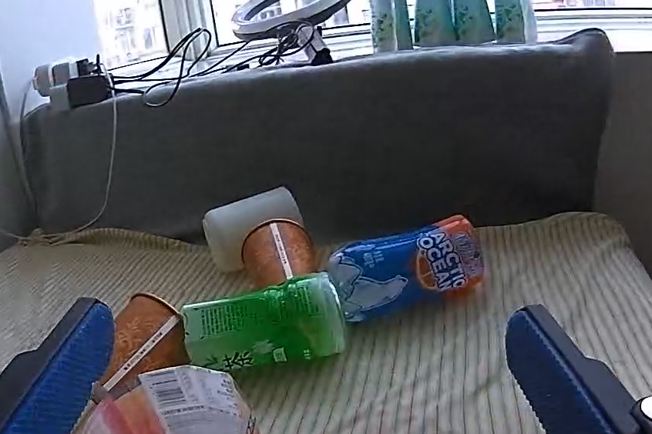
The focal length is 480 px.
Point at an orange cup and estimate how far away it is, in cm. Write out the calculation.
Location: (280, 252)
Opposite edges: (243, 261), (311, 240)
Apparent size = sqrt((311 - 243)**2 + (261 - 240)**2) = 71 px
True size ~ 6.5 cm
Distance = focal length * true size / apparent size = 480 * 6.5 / 71 = 43.9 cm
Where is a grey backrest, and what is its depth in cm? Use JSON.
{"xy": [391, 141], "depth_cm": 53.6}
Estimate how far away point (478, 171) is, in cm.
52.1
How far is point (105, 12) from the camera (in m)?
1.081
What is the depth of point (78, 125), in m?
0.641
